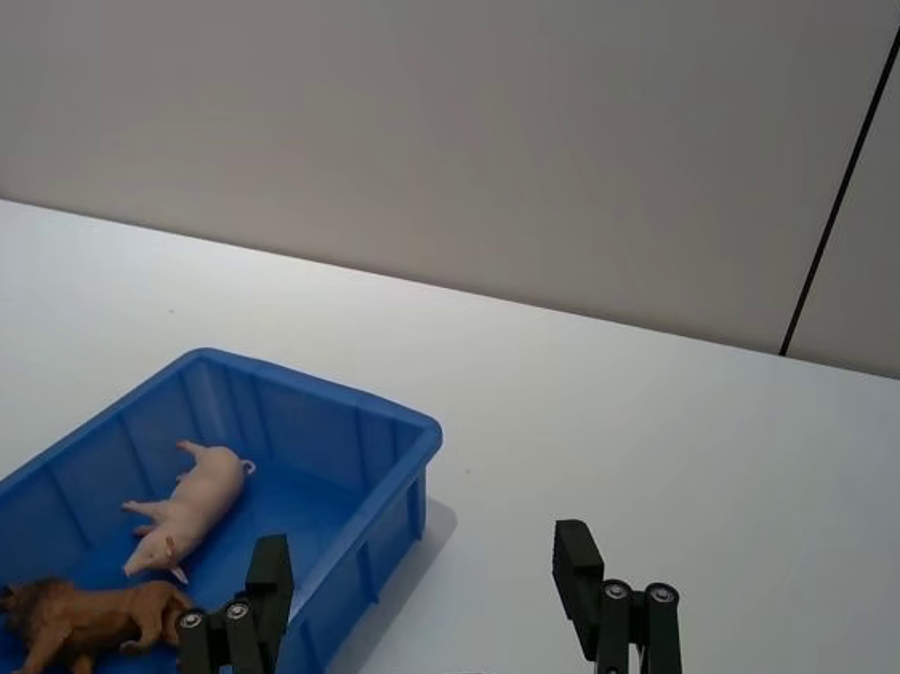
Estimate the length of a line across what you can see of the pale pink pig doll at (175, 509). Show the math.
True size ≈ 8.4 cm
Endpoints: (139, 573), (212, 447)
Size in pixels = √((212 - 139)² + (573 - 447)²) = 146 px
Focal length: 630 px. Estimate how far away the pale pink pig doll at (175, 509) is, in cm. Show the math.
Depth = focal length · true size / size in pixels = 630 · 8.4 / 146 = 36.2 cm
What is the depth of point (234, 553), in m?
0.356
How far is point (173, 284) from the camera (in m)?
0.633
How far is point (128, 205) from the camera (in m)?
0.769
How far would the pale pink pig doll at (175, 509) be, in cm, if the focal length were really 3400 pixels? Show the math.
Depth = focal length · true size / size in pixels = 3400 · 8.4 / 146 = 195.6 cm
